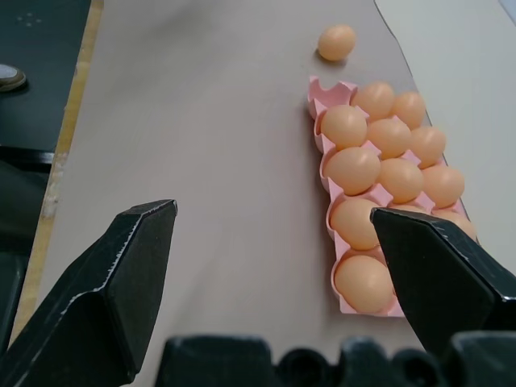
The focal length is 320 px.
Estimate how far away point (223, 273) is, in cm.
22.6
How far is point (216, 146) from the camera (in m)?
0.282
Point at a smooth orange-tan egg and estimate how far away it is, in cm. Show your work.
Location: (343, 124)
Endpoints: (321, 127), (366, 127)
Apparent span = 366 - 321 = 45 px
True span: about 4.1 cm
Depth = focal length * true span / apparent span = 320 * 4.1 / 45 = 29.2 cm
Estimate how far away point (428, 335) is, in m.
0.075
